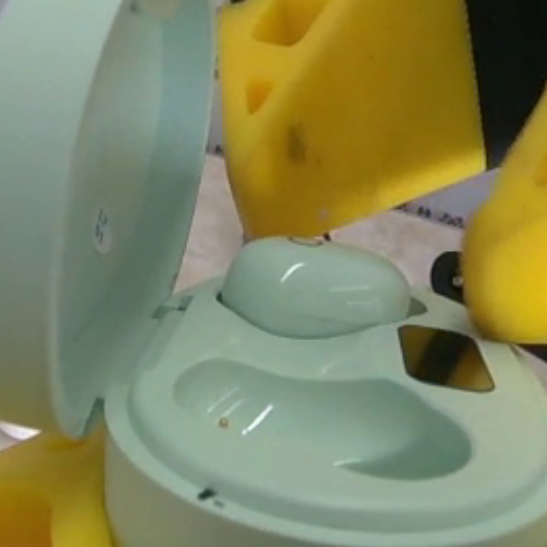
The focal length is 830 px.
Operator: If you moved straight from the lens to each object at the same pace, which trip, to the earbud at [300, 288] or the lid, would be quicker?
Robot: The lid.
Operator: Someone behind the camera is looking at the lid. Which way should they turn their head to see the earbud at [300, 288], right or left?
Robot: Right.
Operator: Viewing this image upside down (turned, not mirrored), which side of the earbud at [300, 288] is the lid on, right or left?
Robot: Right.
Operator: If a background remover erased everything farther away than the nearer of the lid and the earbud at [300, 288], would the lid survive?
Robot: Yes.
